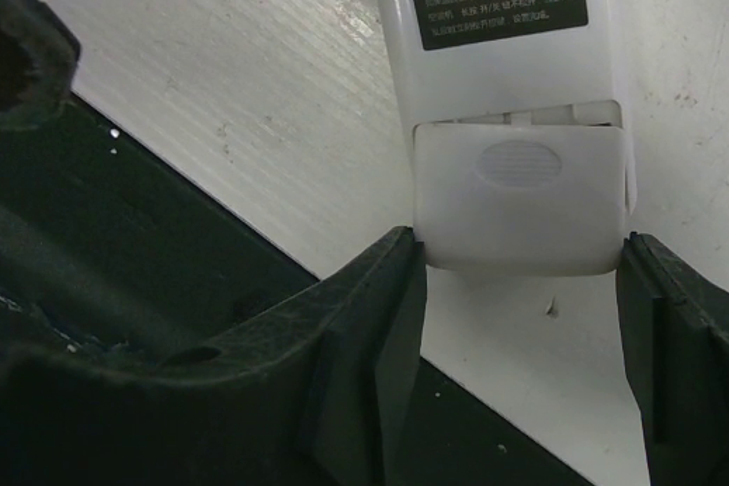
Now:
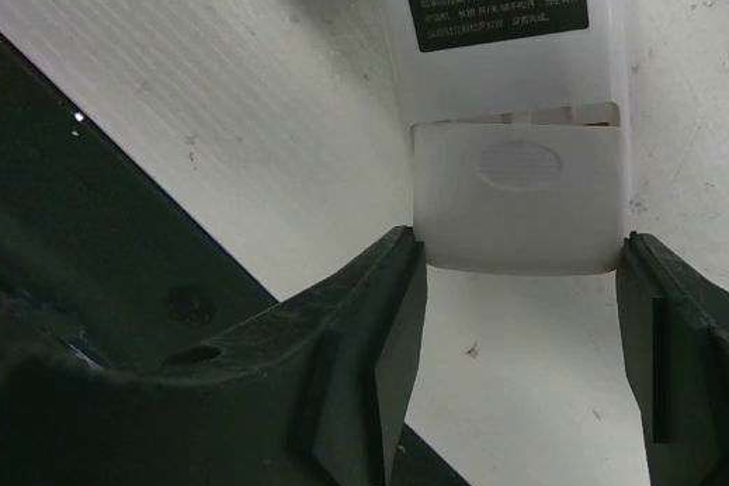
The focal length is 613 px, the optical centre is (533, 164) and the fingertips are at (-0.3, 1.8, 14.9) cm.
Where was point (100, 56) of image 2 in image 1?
[124, 63]
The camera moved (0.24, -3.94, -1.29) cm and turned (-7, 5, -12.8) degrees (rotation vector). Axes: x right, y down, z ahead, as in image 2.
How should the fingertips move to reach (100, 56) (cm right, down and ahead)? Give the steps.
Same point in image 1: (124, 63)
Lens distortion: small
Without the rotation = (124, 63) rotated by (7, -5, 12.8) degrees = (69, -130)
Parallax in y = -130 - 56 = -186 px
Pixels from centre = -130 - 164 = -294 px
Depth = (focal length * move down - pixels from centre * move ahead) / parallax = (613 * (-3.94) - (-294) * (-1.29)) / (-186) = (-2415.22 - 379.26) / (-186) = -2794.48 / (-186) = 15.0 cm
Right of the camera = (x - centre x) * depth / focal length = (100 - 533) * 15.0 / 613 = -10.6 cm
Down from the camera = (y - centre y) * depth / focal length = (56 - 164) * 15.0 / 613 = -2.6 cm
From the fingertips = (right, down, depth) - fingertips = (-10.6, -2.6, 15.0) - (-0.3, 1.8, 14.9) = (-10.3, -4.4, 0.1) cm
Between the fingers? no
